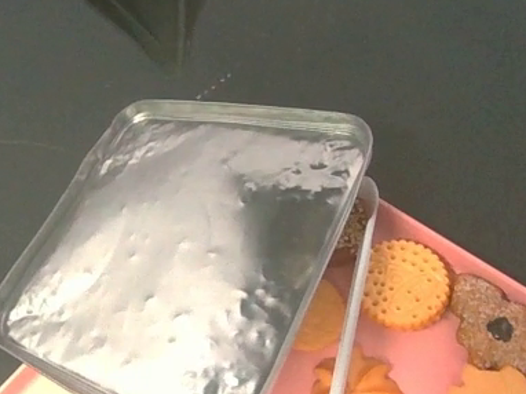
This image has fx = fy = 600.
The longer of the lid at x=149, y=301 and the round dotted biscuit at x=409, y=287 in real life is the lid.
In this picture, the lid is positioned, with respect to the round dotted biscuit, to the left.
